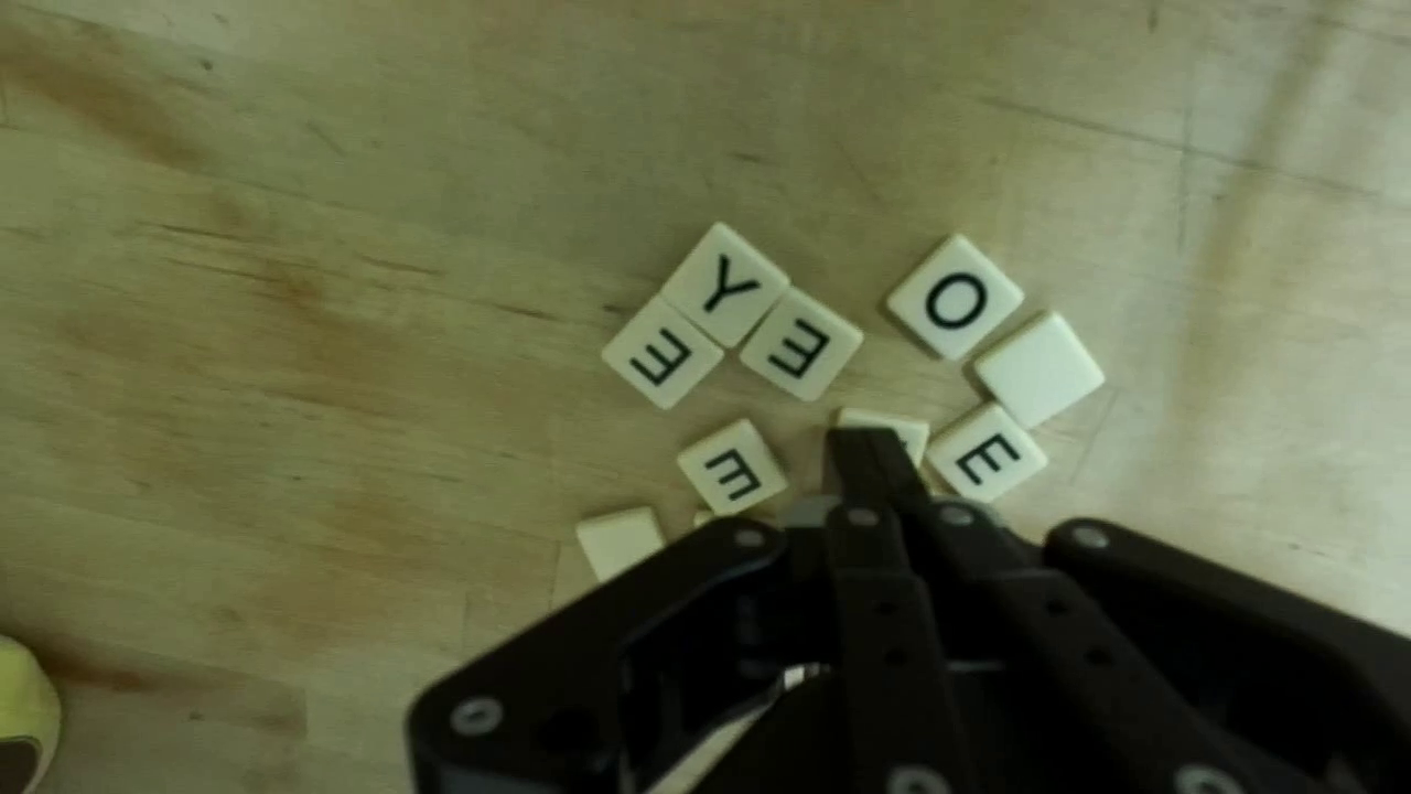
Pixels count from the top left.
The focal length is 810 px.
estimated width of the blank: 2 cm.
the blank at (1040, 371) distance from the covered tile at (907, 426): 3 cm.
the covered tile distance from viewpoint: 17 cm.
